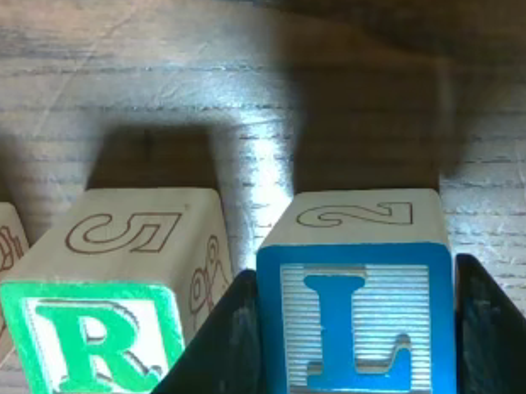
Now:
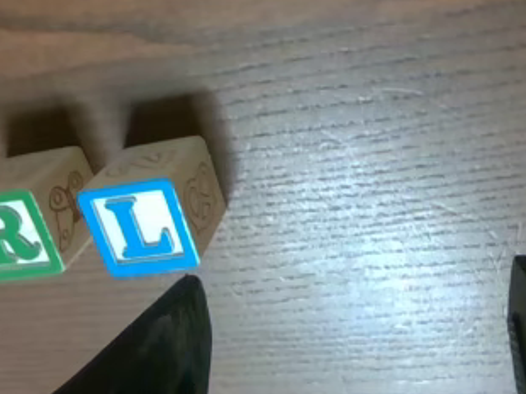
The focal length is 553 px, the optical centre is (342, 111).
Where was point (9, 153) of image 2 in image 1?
[88, 184]
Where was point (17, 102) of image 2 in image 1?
[126, 105]
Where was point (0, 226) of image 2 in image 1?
[97, 335]
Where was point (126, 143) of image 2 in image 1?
[295, 195]
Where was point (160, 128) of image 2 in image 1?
[361, 181]
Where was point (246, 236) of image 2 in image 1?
hidden
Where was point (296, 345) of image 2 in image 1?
out of view
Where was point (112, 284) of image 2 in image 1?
hidden
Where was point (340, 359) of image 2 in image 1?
out of view
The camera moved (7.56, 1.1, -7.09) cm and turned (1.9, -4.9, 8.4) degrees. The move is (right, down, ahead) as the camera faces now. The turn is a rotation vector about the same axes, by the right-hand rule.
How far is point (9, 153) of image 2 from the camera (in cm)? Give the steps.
Match in image 1: (88, 184)
Lens distortion: small
Corrected for the turn = (88, 184) rotated by (-1.9, 4.9, -8.4) degrees = (156, 232)
Shift in x = 156 - 9 = 147 px
Pixels from centre = 156 - 342 = -186 px
Depth = (focal length × move right - pixels from centre × move ahead) / shift = (553 × 7.56 - (-186) × (-7.09)) / 147 = (4180.68 - 1318.74) / 147 = 2861.94 / 147 = 19.5 cm
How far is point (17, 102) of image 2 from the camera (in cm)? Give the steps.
Match in image 1: (126, 105)
Lens distortion: small
Corrected for the turn = (126, 105) rotated by (-1.9, 4.9, -8.4) degrees = (181, 151)
Shift in x = 181 - 17 = 164 px
Pixels from centre = 181 - 342 = -161 px
Depth = (focal length × move right - pixels from centre × move ahead) / shift = (553 × 7.56 - (-161) × (-7.09)) / 164 = (4180.68 - 1141.49) / 164 = 3039.19 / 164 = 18.5 cm
